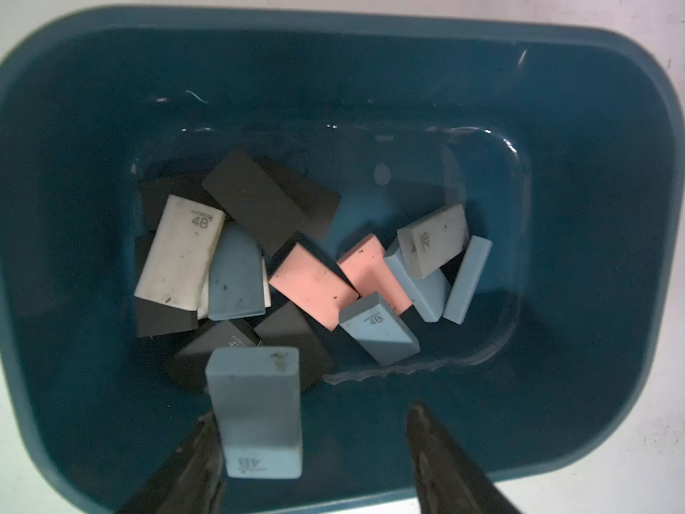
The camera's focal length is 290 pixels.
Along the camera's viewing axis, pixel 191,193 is 13.3cm out.
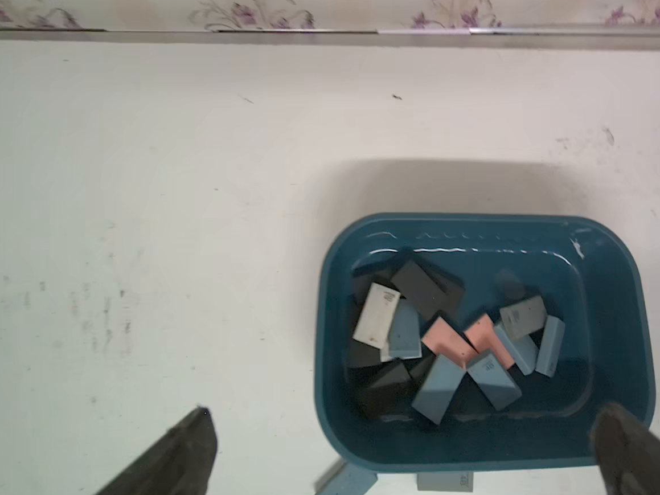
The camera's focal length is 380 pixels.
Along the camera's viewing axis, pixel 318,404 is 27.4cm out.
